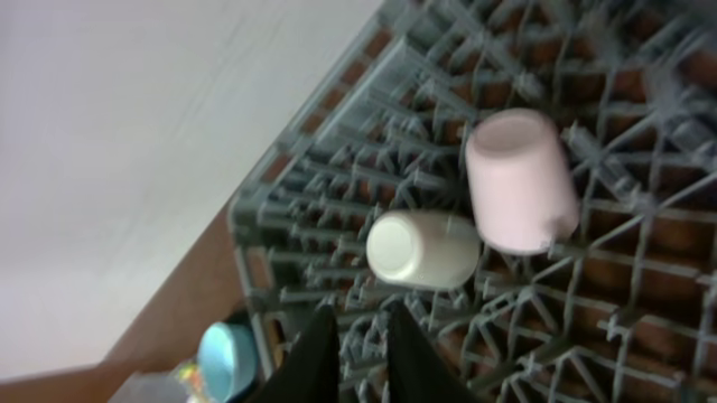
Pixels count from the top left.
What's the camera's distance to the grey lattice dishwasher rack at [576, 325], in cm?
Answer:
About 28.8 cm from the camera.
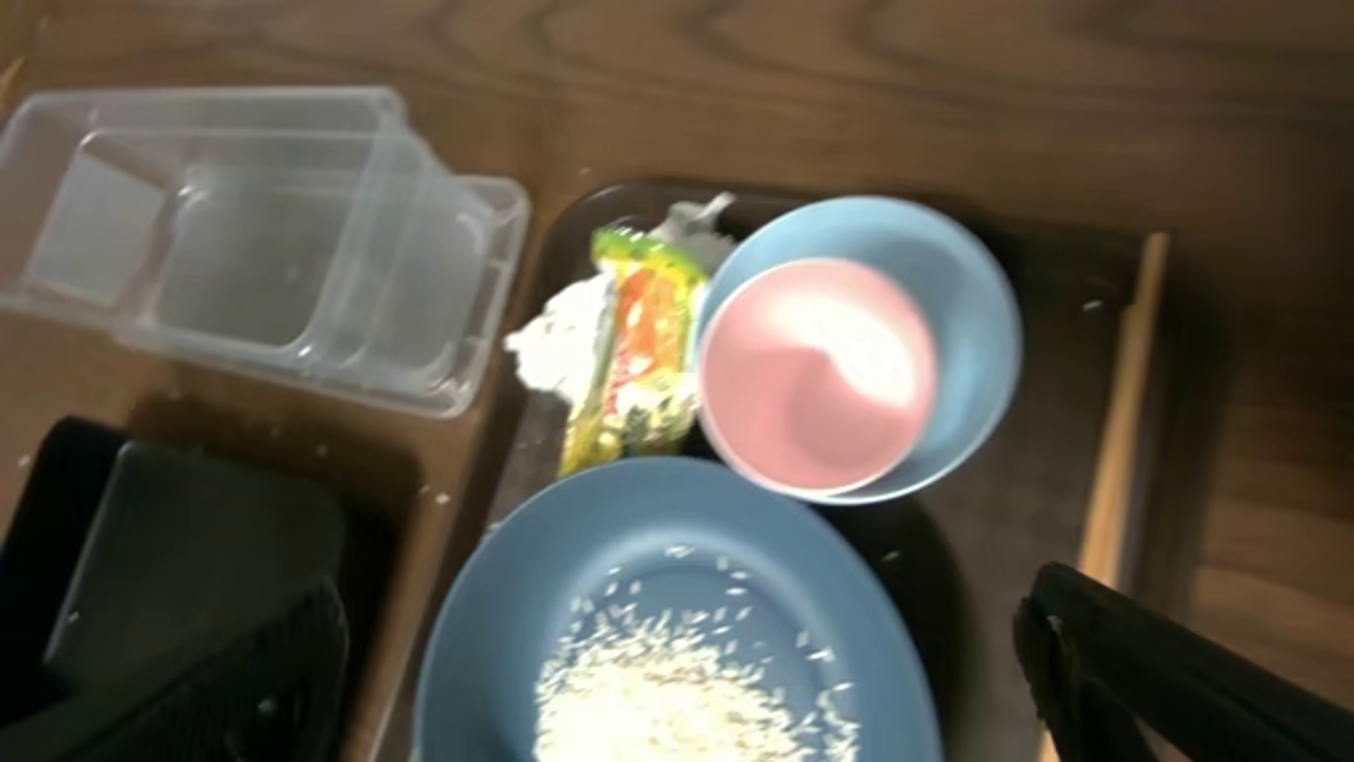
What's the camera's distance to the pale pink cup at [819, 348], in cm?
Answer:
About 23.1 cm from the camera.
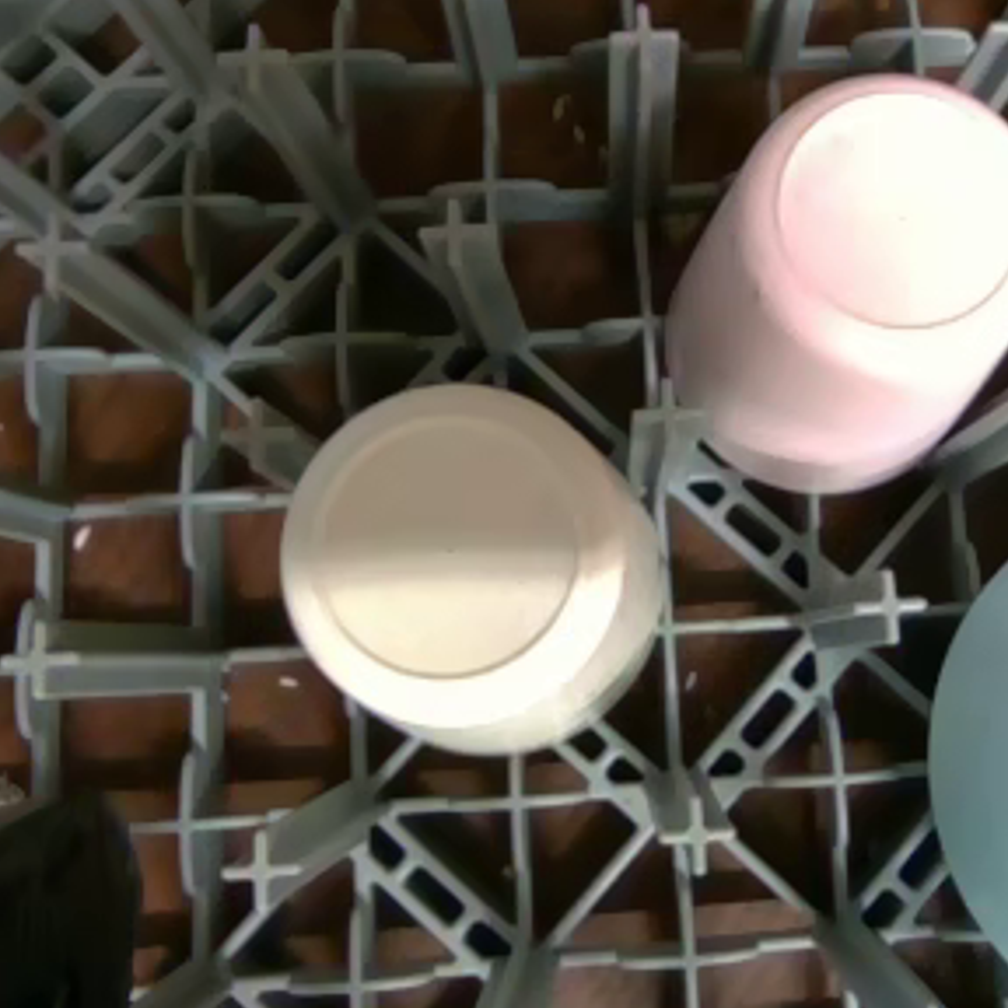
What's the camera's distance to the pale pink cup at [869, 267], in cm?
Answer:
About 20.1 cm from the camera.
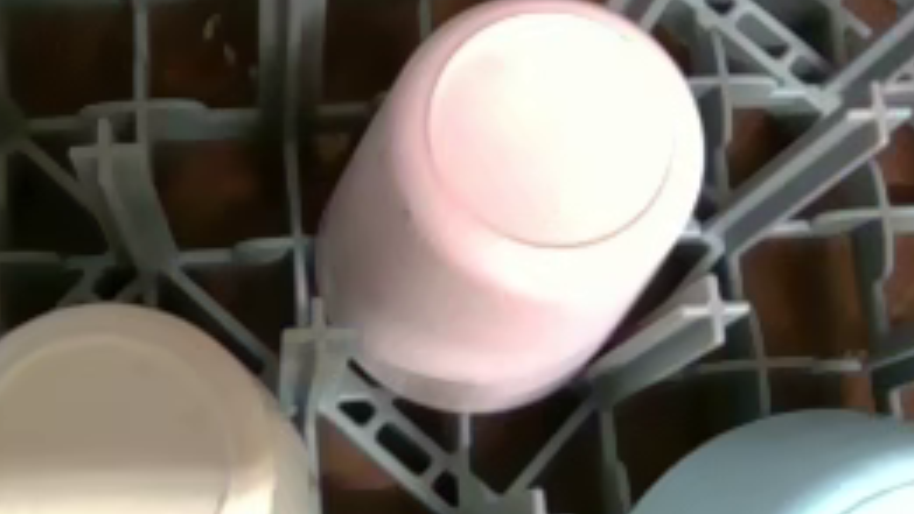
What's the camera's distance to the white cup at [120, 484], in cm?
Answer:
About 18.8 cm from the camera.
